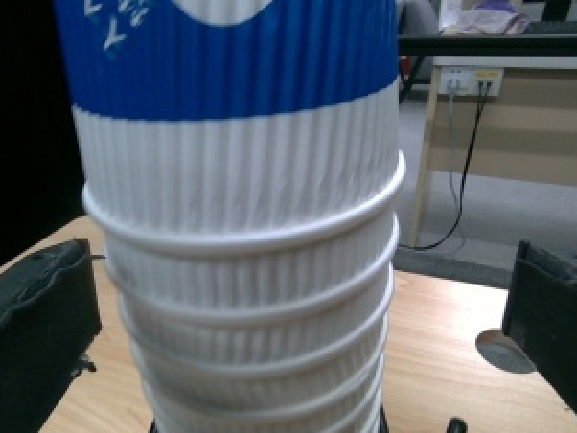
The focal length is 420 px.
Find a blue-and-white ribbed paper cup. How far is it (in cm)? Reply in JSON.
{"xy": [234, 91], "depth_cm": 6.6}
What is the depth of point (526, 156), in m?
1.305
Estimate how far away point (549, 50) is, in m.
0.850
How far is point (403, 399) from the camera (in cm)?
31.6
